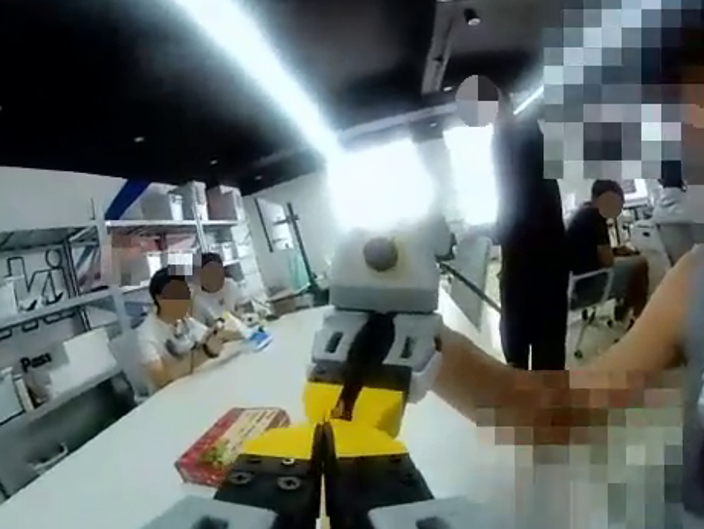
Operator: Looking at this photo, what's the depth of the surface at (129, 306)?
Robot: 2.55m
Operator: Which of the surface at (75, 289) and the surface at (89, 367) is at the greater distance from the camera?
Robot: the surface at (75, 289)
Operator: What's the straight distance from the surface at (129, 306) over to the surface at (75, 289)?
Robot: 0.59m
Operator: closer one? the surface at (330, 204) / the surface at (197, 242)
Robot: the surface at (197, 242)
